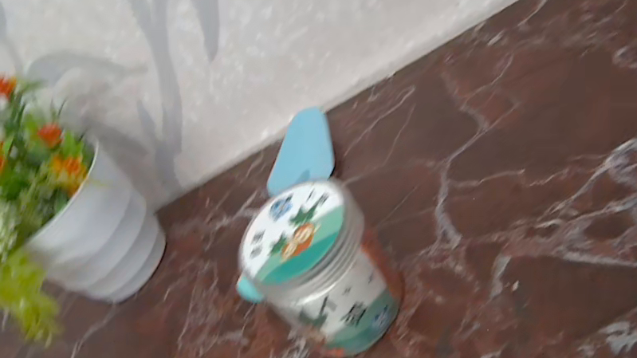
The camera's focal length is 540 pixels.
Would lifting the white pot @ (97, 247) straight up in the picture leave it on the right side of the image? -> no
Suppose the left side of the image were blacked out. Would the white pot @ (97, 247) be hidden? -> yes
